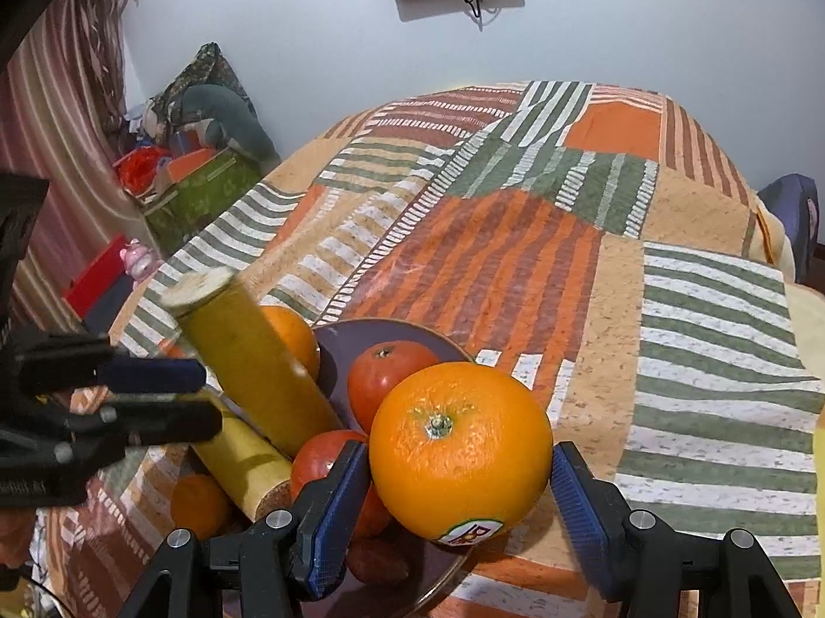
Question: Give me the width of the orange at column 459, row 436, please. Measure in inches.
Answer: 2.2 inches

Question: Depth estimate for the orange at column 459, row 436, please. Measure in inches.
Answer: 3.9 inches

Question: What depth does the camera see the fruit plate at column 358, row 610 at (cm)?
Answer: 11.1 centimeters

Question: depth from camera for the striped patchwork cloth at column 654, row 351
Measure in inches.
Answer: 7.1 inches

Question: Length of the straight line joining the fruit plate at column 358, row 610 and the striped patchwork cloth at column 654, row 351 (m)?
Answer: 0.192 meters

